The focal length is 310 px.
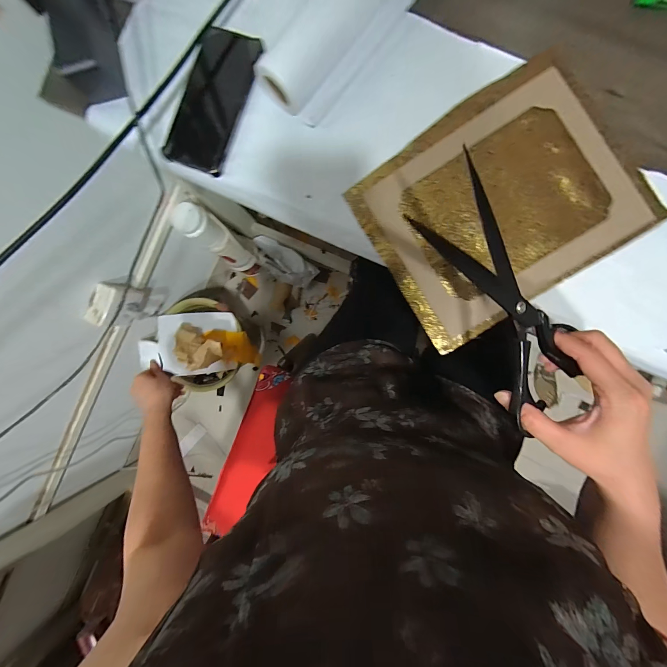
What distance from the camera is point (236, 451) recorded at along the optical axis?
0.656 m

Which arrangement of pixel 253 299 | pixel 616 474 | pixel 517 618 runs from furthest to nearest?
pixel 253 299 → pixel 616 474 → pixel 517 618

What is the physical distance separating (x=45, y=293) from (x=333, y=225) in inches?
21.48

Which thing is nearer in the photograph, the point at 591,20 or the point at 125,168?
the point at 591,20

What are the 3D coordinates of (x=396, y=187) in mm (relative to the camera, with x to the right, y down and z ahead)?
(74, -171, 359)

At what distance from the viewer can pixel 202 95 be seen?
1.235 ft

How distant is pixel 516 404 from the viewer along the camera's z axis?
26.0 cm

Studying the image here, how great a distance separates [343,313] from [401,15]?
1.303 ft

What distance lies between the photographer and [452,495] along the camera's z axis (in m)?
0.243

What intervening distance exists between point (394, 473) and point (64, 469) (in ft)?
3.092

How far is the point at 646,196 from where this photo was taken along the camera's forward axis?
333 mm

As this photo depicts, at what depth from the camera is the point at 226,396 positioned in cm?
113.5

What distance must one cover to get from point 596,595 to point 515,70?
48.5 cm

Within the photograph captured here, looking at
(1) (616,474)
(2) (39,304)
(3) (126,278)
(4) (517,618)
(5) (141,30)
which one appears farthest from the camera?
(3) (126,278)

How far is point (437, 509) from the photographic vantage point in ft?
0.759

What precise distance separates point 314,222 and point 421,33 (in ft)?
0.776

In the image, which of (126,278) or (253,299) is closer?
(126,278)

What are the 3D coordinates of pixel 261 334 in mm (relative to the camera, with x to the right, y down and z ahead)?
(-258, 5, 1108)

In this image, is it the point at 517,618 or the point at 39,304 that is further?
the point at 39,304

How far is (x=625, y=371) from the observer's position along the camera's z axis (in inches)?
9.64

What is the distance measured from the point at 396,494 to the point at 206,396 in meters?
1.047

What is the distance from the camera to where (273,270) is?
1.008 metres

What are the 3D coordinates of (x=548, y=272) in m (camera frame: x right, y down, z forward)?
(0.242, -0.069, 0.346)
